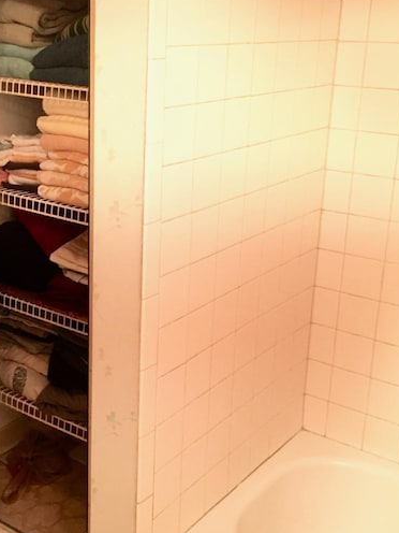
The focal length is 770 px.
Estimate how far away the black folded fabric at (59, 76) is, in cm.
201.4
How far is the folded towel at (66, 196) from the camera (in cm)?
207.2
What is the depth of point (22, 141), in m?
2.19
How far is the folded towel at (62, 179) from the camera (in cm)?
208.6
